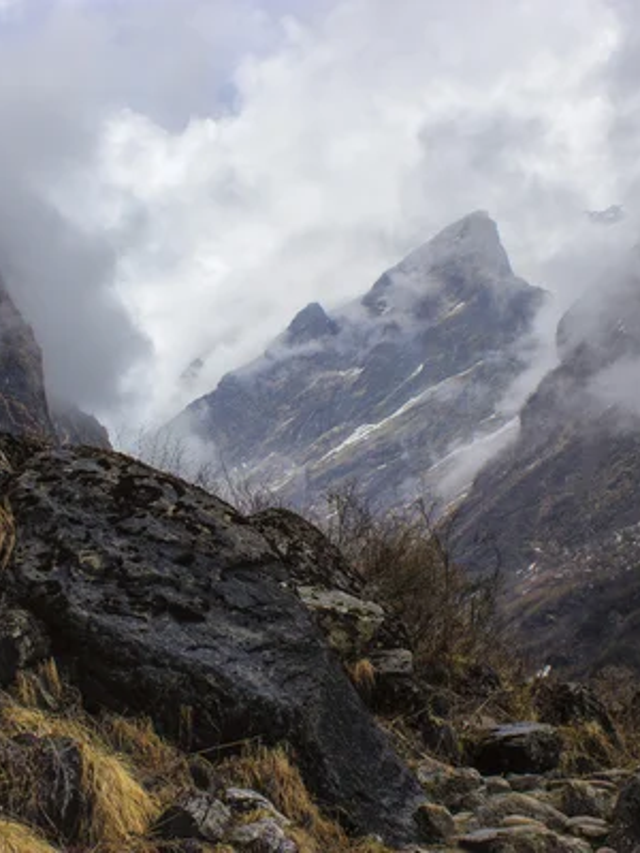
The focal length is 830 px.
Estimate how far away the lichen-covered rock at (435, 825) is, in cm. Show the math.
Opposite edges: (434, 802), (434, 843)
Physical size ≈ 28.5 cm
Apparent size = 843 - 802 = 41 px
Distance from the camera = focal length × physical size / apparent size = 830 × 28.5 / 41 = 577.0 cm
